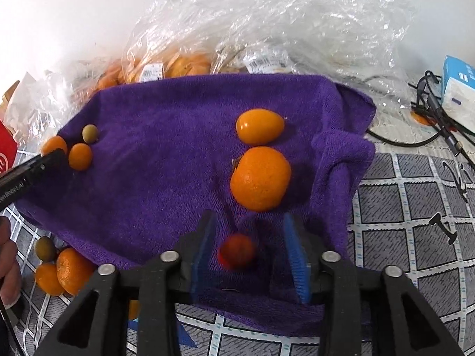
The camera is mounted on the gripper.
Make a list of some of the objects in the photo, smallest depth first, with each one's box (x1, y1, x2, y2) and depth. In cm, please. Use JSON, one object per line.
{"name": "orange fruit", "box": [217, 233, 256, 270], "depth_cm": 11.6}
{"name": "orange fruit", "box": [230, 147, 291, 212], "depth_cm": 12.7}
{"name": "orange fruit", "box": [236, 109, 285, 146], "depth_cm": 17.5}
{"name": "orange fruit", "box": [68, 143, 93, 171], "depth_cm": 18.5}
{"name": "purple towel", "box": [17, 75, 375, 335], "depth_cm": 20.1}
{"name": "green olive", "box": [82, 124, 98, 144], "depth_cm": 22.2}
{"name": "orange fruit", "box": [96, 73, 118, 90], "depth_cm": 31.8}

